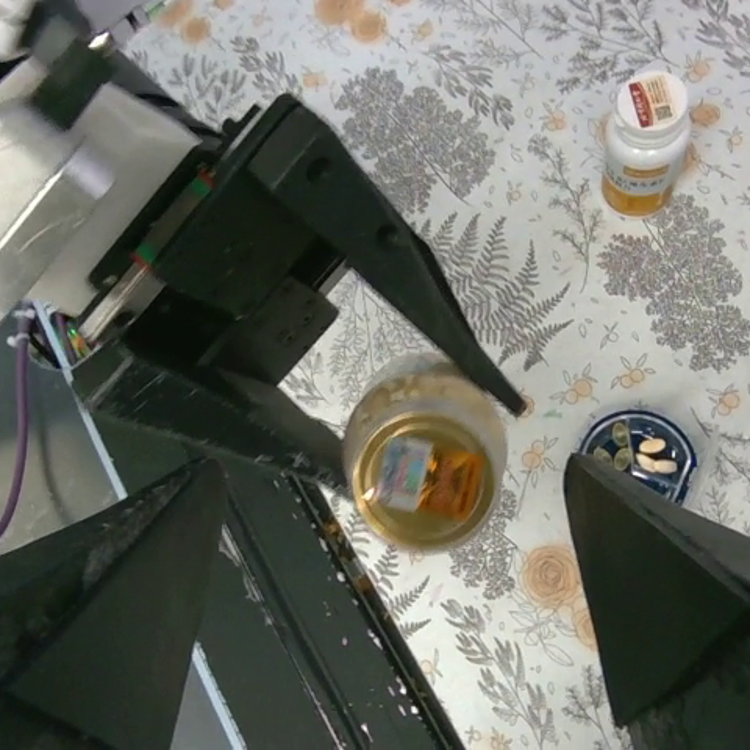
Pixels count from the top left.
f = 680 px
sideways offset the bottle near (650, 113) vs gripper
Measure in centimetres. Count right as positive.
14.6
By how much should the gripper move forward to bring its tips level with the bottle near (650, 113)? Measure in centimetres.
28.3
